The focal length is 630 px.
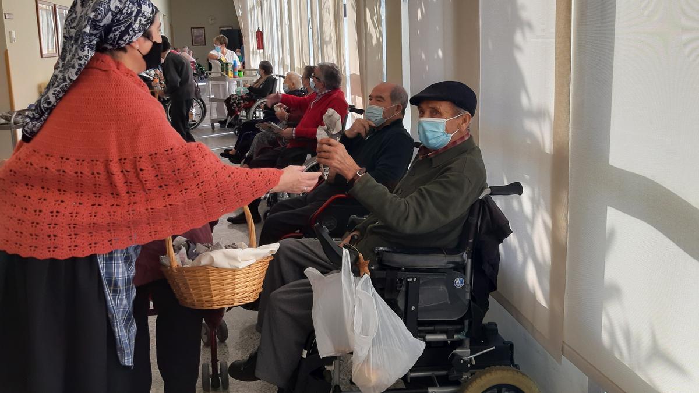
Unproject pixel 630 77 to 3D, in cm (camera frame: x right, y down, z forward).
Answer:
(66, -28, 146)

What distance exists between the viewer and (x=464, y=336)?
6.52ft

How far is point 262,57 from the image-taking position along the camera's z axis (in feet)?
54.3

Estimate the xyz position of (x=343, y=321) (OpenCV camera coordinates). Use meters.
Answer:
(-0.02, 0.36, 1.82)

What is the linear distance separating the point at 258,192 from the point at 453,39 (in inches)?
66.0

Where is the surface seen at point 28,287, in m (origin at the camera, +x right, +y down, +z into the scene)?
(-0.73, 0.21, 1.43)

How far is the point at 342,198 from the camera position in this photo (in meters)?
2.96

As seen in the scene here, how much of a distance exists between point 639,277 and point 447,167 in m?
0.73

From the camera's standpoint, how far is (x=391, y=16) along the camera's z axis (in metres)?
4.10

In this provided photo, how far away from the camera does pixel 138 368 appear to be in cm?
164

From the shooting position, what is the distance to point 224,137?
32.5ft

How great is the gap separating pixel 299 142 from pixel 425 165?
240 centimetres

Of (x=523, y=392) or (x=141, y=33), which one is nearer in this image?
(x=141, y=33)

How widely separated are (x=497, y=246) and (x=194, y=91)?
7.26 meters

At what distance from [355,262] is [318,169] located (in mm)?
2098

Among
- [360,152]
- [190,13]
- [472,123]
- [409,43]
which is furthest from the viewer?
[190,13]

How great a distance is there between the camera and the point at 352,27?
216 inches

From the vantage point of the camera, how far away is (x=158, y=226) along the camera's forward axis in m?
1.46

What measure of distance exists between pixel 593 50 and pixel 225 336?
6.33ft

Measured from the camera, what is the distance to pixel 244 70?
15203 millimetres

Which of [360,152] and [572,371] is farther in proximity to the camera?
[360,152]

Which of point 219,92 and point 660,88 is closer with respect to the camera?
point 660,88

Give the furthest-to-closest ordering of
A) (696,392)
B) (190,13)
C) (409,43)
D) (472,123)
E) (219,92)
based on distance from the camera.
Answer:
1. (190,13)
2. (219,92)
3. (409,43)
4. (472,123)
5. (696,392)
